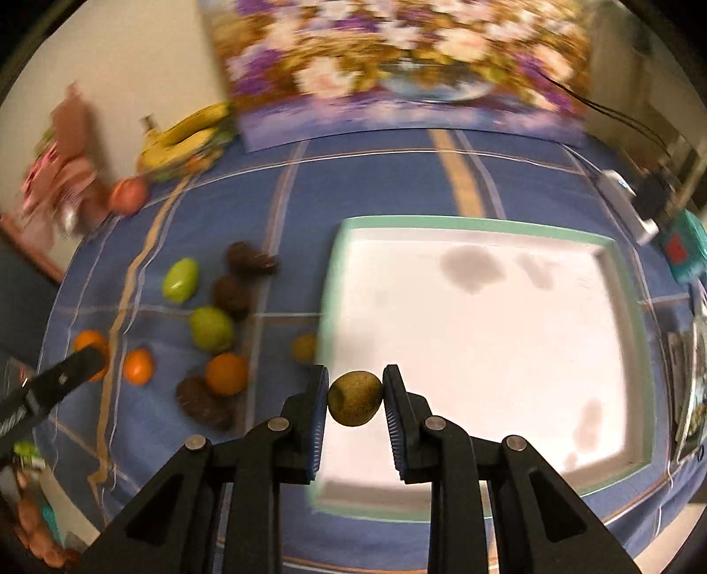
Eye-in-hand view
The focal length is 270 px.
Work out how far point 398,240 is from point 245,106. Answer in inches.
13.1

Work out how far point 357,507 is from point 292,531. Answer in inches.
2.4

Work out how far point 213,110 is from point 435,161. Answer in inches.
14.2

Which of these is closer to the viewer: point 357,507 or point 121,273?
point 357,507

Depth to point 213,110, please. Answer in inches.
12.4

